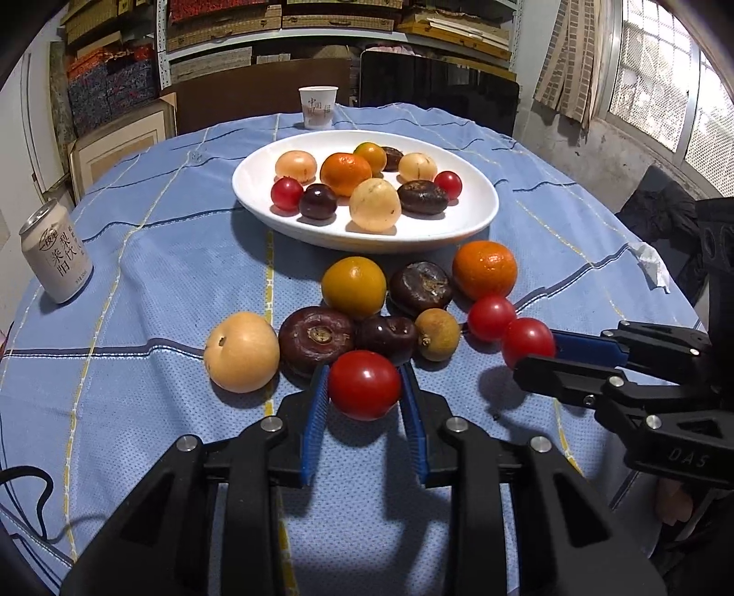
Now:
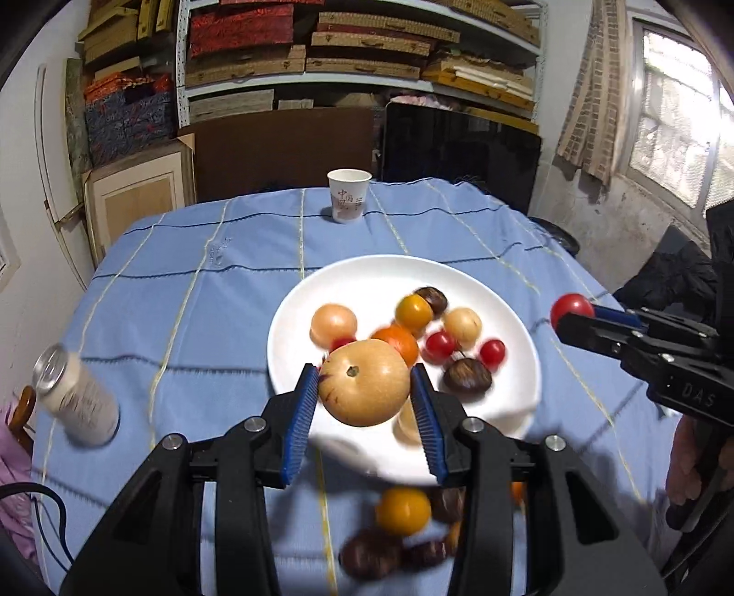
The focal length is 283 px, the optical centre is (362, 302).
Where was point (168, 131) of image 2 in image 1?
[151, 95]
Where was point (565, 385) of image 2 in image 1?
[535, 231]
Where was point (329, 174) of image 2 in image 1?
[300, 89]
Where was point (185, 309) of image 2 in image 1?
[165, 190]
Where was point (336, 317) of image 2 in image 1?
[296, 158]
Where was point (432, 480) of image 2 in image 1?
[382, 240]
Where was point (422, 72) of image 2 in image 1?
[396, 24]
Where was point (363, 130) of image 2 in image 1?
[339, 78]
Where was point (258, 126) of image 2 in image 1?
[237, 80]
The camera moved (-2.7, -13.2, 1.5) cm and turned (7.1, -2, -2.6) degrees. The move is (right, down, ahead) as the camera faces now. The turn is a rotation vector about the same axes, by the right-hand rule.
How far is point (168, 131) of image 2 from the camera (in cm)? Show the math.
Match in image 1: (151, 95)
Lens distortion: too large to triangulate
Estimated depth ≈ 90.7 cm
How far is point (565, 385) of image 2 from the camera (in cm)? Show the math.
Match in image 1: (535, 231)
Lens distortion: too large to triangulate
Estimated depth ≈ 25.1 cm
